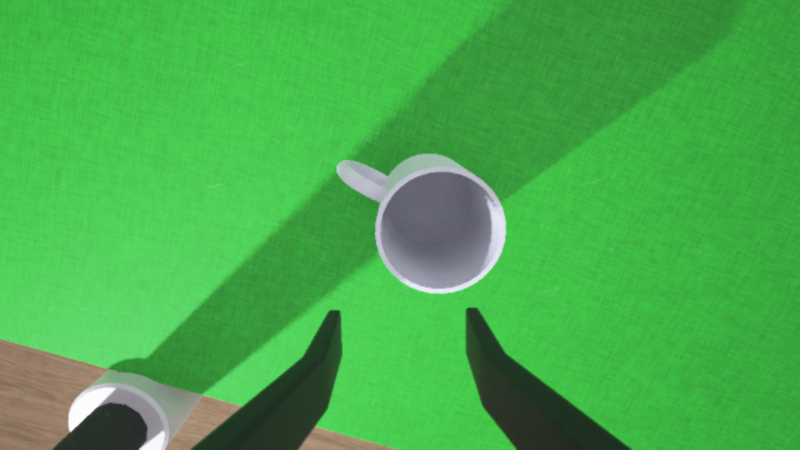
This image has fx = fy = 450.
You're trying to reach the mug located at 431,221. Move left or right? Right.
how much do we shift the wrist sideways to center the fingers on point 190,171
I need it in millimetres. Left 174 millimetres.
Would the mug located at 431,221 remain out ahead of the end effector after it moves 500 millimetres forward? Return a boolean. False
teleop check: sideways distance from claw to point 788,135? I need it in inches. Right 12.5 inches.
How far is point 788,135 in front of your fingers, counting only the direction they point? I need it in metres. 0.241 metres.
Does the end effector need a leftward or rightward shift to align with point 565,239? Right.
